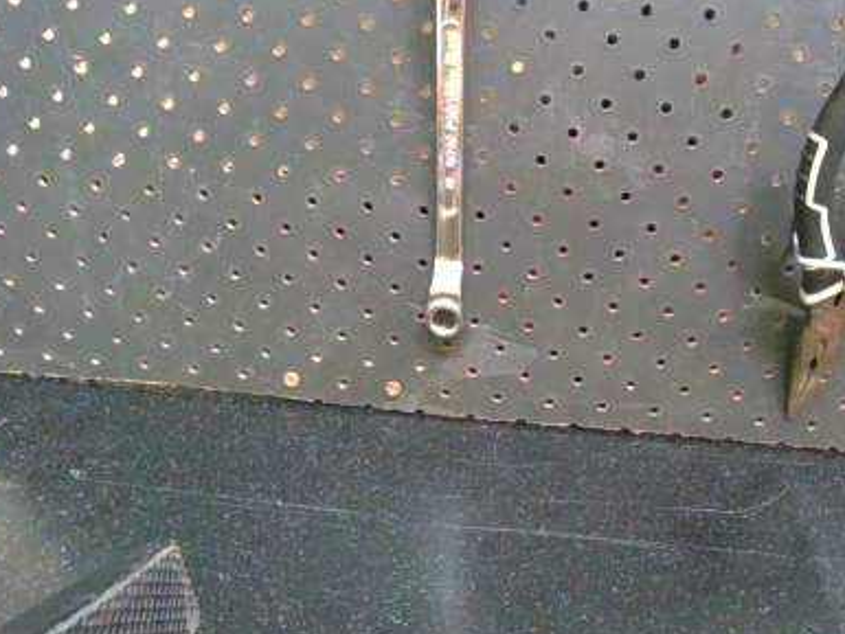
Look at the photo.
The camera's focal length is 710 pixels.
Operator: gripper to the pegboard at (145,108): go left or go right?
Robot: left
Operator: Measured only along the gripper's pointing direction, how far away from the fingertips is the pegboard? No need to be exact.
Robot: 0.25 meters
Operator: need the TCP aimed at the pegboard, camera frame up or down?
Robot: up
